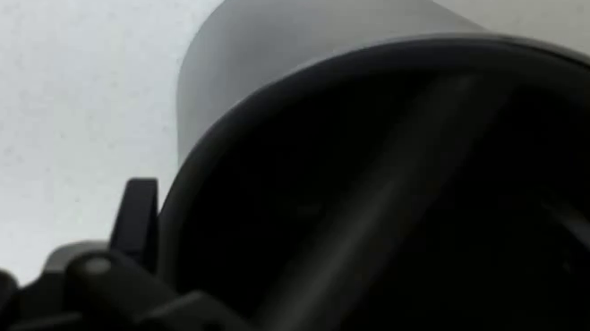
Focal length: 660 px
| pixel of the dark bar | x=390, y=194 |
| real distance pixel x=50, y=53 to pixel x=572, y=44 | 11.2 inches |
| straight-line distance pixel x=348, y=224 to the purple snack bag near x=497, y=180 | not in the image |
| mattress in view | 0 |
| pixel x=95, y=132 ↔ pixel x=251, y=24 distance | 5.0 inches |
